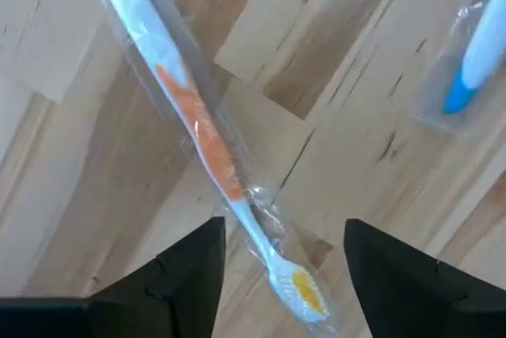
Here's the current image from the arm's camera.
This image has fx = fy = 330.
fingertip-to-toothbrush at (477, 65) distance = 103 mm
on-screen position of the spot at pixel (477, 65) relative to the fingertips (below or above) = above
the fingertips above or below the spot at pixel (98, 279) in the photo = above
